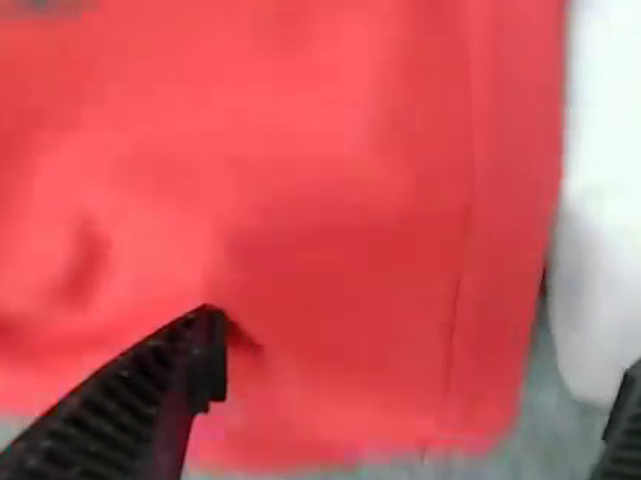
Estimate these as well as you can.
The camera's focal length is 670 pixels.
1. Tell me the distance between the camera and the spot at pixel [142, 306]. [mm]
140 millimetres
2. What's the range from the camera to the spot at pixel [323, 109]? [mm]
135 millimetres
3. distance camera the spot at pixel [601, 354]
[mm]
143 millimetres
4. Could you check which is nearer to the camera, the spot at pixel [106, 64] or the spot at pixel [231, 427]?
The spot at pixel [106, 64]
